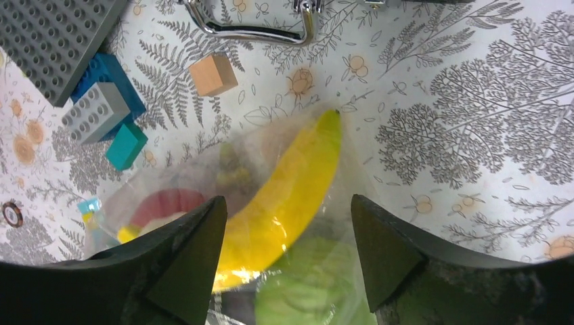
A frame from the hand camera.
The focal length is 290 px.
Rejecting the object shown lower in the frame, which of the banana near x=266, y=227 or the teal block near x=130, y=140 would be chosen?
Answer:
The teal block
From the camera's view, to catch the banana before it topples sideways into the teal block near x=130, y=140, put the support on its left or right side?
Answer:
Left
Reading the scene left to right like a line of text, which comes first, the banana or the teal block near x=130, y=140?
Answer:
The teal block
Which wording, farther from or closer to, turns 'the banana is ___ the lens than the teal block near x=130, y=140' into an incorrect statement?
Answer:
Farther from
